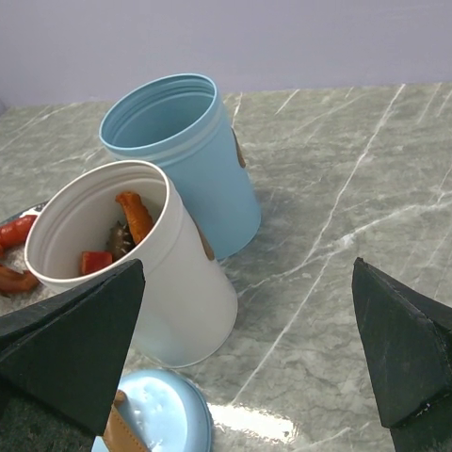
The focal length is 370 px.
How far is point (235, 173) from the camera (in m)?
0.345
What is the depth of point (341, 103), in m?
0.512
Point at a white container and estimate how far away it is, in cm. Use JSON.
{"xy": [187, 314], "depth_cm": 28.2}
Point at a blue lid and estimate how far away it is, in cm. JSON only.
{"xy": [167, 411], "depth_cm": 28.0}
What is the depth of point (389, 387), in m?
0.105
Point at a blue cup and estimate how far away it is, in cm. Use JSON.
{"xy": [170, 122], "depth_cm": 37.3}
